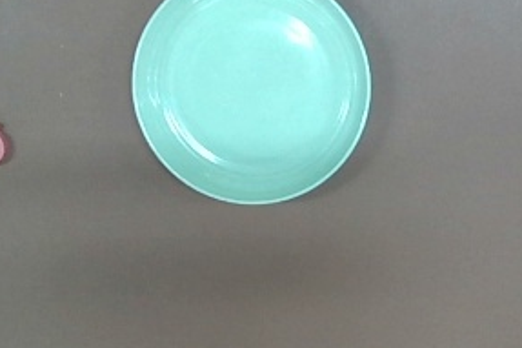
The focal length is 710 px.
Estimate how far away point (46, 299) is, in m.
0.643
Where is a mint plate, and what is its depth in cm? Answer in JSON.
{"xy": [253, 86], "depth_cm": 60.7}
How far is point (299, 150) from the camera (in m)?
0.612
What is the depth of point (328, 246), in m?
0.631
